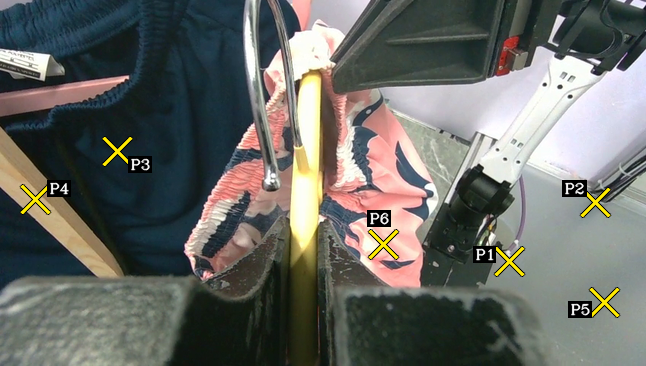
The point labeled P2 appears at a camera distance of 71.7 cm.
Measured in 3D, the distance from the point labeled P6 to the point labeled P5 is 57.9 cm.
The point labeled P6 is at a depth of 24.0 cm.
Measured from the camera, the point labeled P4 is 23.7 cm away.
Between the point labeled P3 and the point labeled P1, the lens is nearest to the point labeled P3.
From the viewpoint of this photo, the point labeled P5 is 56.7 cm away.
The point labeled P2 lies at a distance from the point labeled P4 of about 94.5 cm.
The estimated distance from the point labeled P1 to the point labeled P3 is 63.7 cm.
